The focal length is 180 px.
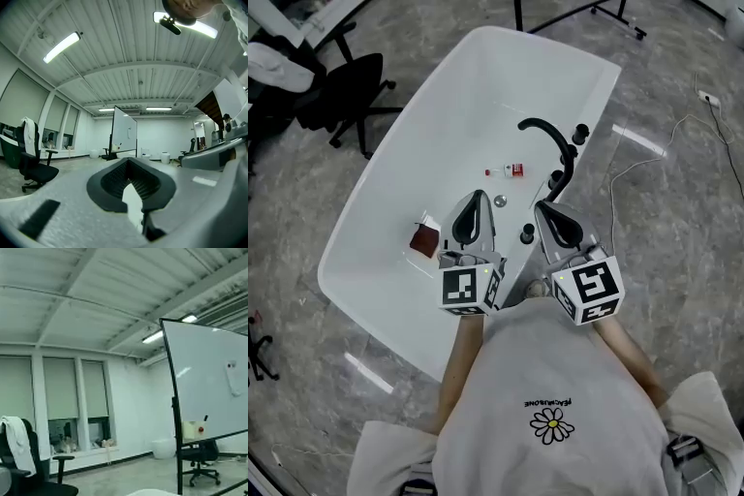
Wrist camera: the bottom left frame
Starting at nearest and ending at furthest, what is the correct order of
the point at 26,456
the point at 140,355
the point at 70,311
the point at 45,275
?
1. the point at 26,456
2. the point at 45,275
3. the point at 70,311
4. the point at 140,355

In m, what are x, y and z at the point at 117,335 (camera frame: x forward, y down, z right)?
(4.090, -0.814, -0.126)

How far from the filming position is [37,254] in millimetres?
1727

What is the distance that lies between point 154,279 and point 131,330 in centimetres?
130.4

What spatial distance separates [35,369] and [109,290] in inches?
79.42

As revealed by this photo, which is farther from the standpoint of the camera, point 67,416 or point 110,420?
point 110,420

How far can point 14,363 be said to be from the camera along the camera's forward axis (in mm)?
3117

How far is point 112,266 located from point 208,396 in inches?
74.13

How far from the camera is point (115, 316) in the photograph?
3361 millimetres

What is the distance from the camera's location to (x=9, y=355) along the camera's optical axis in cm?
307.1

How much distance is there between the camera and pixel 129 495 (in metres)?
0.943

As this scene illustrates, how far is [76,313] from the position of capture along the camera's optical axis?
9.918ft

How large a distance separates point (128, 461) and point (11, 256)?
451.2 centimetres

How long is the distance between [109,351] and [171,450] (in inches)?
107.23

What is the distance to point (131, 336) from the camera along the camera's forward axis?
3.809m

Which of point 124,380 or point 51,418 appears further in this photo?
point 124,380

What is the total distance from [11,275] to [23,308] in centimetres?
70.0

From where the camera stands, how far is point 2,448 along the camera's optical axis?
46.61 inches

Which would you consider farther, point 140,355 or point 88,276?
point 140,355

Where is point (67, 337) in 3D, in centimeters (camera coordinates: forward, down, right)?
(369.8, -76.4, -115.6)

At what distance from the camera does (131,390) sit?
4804 mm

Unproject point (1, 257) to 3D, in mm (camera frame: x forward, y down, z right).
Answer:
(1558, -1346, -1191)

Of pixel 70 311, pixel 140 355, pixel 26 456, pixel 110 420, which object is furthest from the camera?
pixel 140 355
